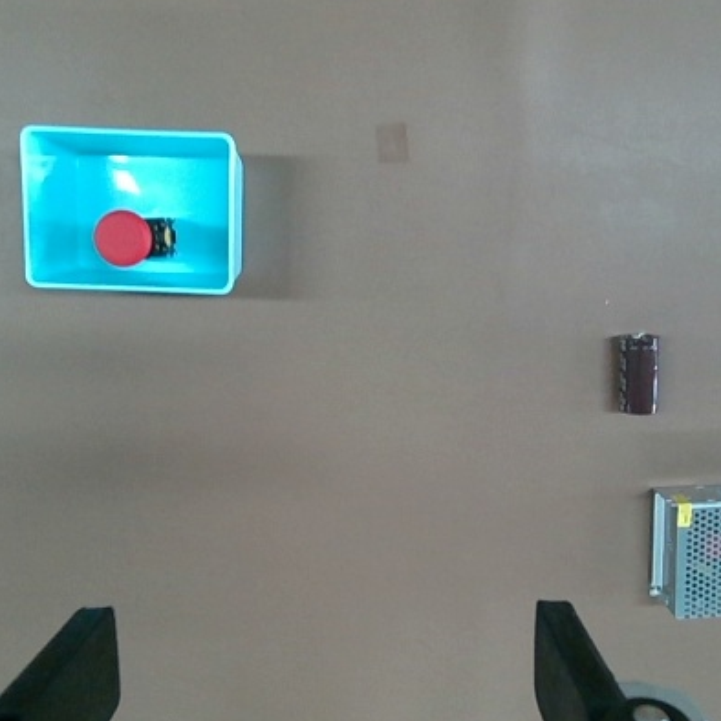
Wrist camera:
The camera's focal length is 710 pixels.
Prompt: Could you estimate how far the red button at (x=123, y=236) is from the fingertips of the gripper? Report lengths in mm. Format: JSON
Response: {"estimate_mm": 378}

